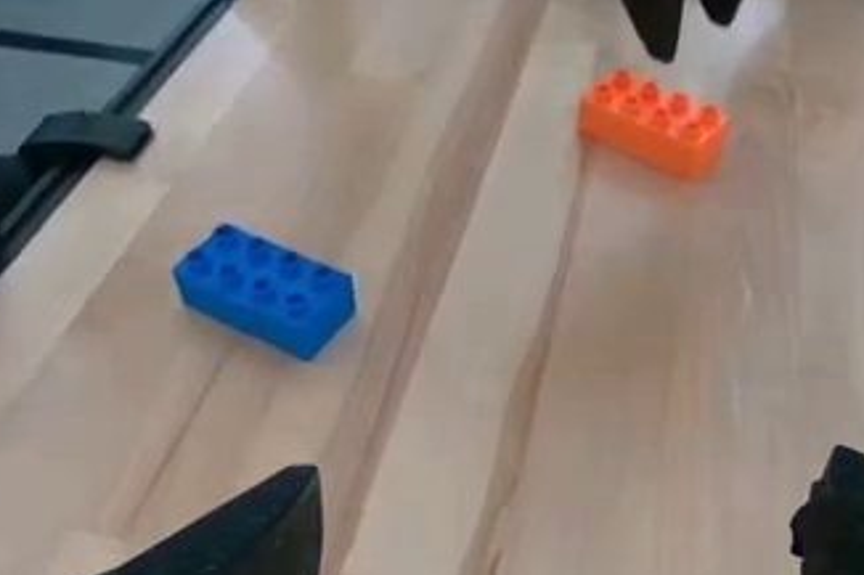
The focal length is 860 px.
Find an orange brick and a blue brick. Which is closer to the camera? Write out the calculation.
Orange brick: pixel (663, 125), depth ≈ 37.6 cm
Blue brick: pixel (258, 284), depth ≈ 31.5 cm
Compare the depths: 31.5 < 37.6
Closer to the camera: blue brick
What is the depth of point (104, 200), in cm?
38.0
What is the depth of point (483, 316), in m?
0.329
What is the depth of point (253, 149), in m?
0.403
